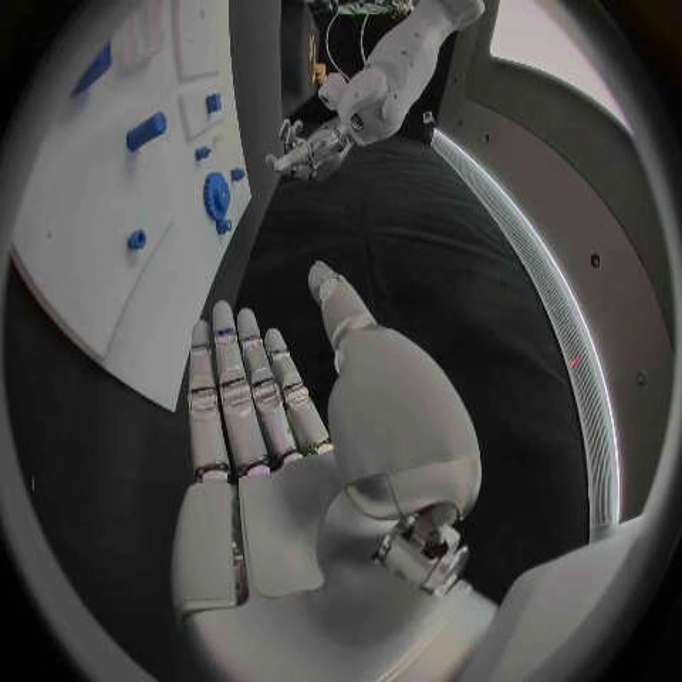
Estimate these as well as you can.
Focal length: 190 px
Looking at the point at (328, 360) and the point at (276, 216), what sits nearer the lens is the point at (328, 360).
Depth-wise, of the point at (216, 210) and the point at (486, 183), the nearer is the point at (216, 210).
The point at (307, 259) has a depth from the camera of 83.1 centimeters.
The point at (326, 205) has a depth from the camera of 101.3 centimeters.
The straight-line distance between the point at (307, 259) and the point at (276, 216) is 37.0 centimeters.
